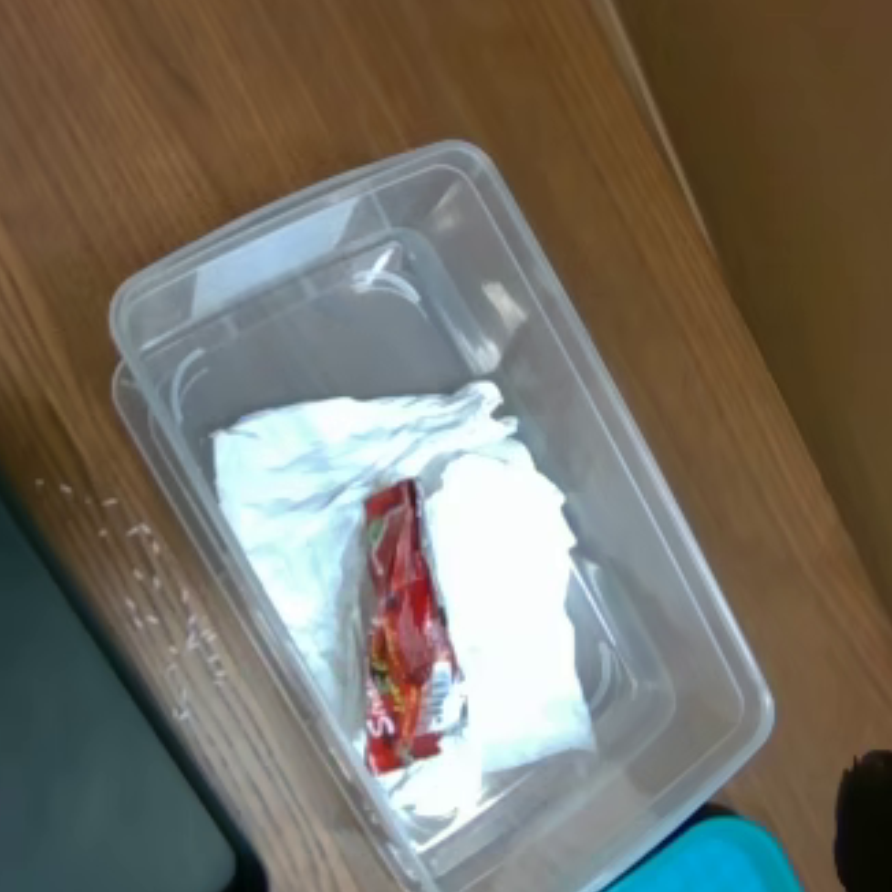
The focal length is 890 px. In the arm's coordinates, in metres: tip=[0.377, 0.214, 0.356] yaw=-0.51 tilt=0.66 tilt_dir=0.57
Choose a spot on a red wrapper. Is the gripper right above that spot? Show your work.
Red wrapper: pixel (411, 663)
Spot straight below the gripper: (157, 622)
Error right in the image ~ 0.111 m
Error up in the image ~ -0.016 m
Image right, in the arm's axes = (cos(yaw), sin(yaw)) = (cos(-0.51), sin(-0.51)) = (0.873, -0.488)
Image up, in the arm's axes = (-sin(yaw), cos(yaw)) = (0.488, 0.873)
Move = error right * image right + error up * image up = 0.111 * (0.873, -0.488) + (-0.016) * (0.488, 0.873) = (0.089, -0.068) m
Target = tip + move = (0.377, 0.214) + (0.089, -0.068) = (0.466, 0.146) m
Distance to move = sqrt(0.089**2 + (-0.068)**2) = 0.112 m
Lined up (within 0.02 m)? 0.112 >= 0.02, so no
